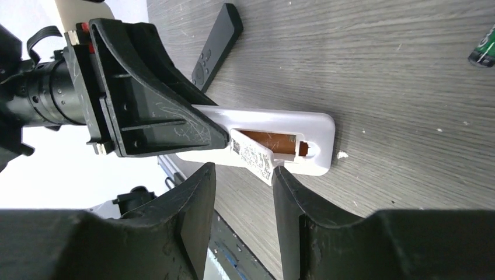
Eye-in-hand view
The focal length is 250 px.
left or right to line up w/ the green battery seen at (483, 52)? Tell me briefly.
Answer: Right, that's it.
What's the camera's distance to the green battery seen at (483, 52) (cm)? Tell me briefly.
Answer: It's 10.8 centimeters away.
Project the fingertip-to-compartment lid seen at (252, 158) vector onto the approach axis: how long is it (cm)? Tell me briefly.
Answer: The compartment lid seen at (252, 158) is 1.7 centimeters ahead.
